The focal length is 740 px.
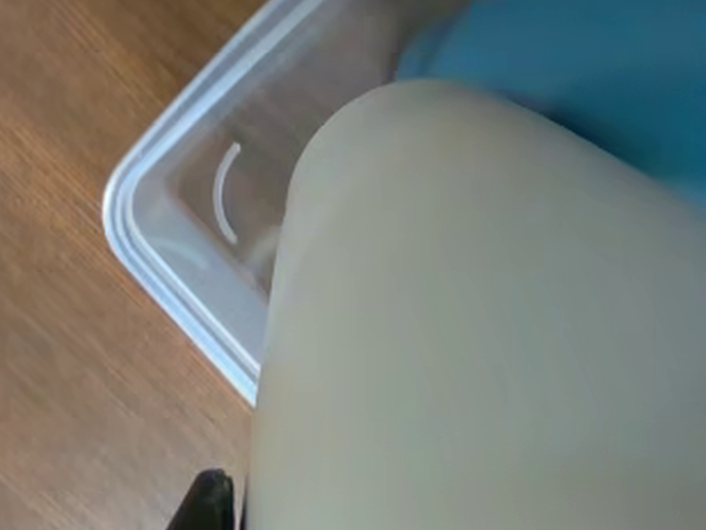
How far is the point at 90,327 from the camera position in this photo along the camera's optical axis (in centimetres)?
28.8

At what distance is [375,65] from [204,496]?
0.234m

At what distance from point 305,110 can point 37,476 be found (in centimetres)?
18.5

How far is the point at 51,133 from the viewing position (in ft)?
0.897

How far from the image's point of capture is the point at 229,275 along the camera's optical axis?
29.5cm

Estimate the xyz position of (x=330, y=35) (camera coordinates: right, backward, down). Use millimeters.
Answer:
(-9, -287, -89)

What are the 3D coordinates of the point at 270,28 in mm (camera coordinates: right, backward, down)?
(-23, -199, -64)

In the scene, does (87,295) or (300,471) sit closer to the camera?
(300,471)

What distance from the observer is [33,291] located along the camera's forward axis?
0.281 meters

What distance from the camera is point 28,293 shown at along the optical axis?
11.07 inches

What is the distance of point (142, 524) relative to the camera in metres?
0.306

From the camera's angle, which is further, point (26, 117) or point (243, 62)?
point (26, 117)

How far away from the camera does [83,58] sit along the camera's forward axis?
271mm

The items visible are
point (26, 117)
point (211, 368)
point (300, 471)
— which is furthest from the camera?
point (211, 368)

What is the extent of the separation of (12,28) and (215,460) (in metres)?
0.191

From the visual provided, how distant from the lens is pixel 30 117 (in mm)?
271

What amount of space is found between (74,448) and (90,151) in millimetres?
122
